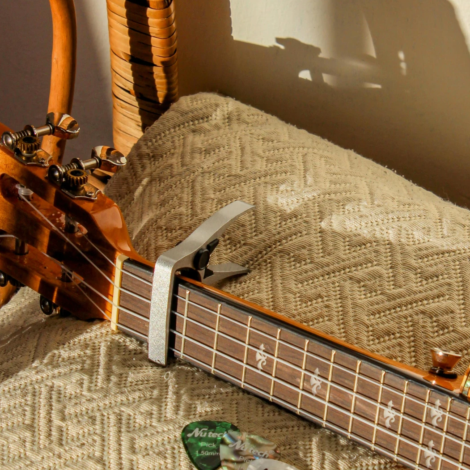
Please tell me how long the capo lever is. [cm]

9.0

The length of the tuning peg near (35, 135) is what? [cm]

3.9

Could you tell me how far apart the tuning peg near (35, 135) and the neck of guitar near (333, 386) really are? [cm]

20.9

